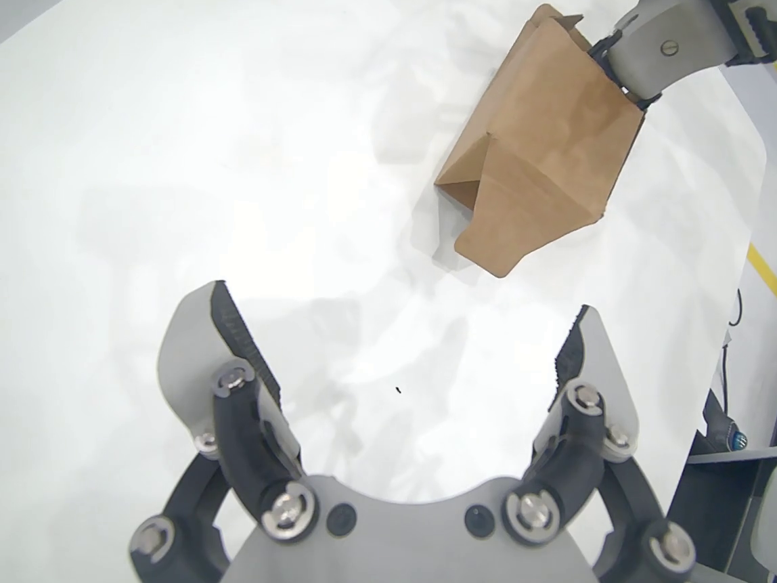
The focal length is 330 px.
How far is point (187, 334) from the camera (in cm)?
7.9
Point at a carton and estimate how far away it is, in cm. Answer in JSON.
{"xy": [541, 152], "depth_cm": 16.3}
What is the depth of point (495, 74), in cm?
26.2
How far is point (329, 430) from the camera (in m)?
0.184
